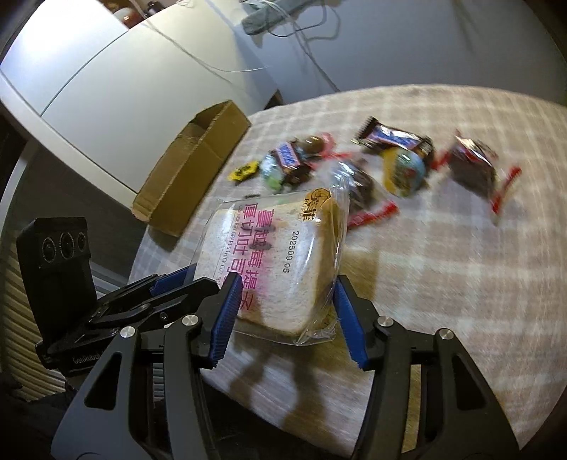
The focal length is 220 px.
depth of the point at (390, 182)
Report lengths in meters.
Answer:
about 0.173 m
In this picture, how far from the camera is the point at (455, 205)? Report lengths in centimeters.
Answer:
about 13.7 cm
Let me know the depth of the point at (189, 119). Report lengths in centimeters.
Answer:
about 49.9 cm
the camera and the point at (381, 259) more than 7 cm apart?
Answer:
yes
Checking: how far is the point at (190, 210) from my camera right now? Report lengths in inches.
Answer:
about 12.8 in
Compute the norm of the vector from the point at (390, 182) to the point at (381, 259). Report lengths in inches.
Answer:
about 2.7 in
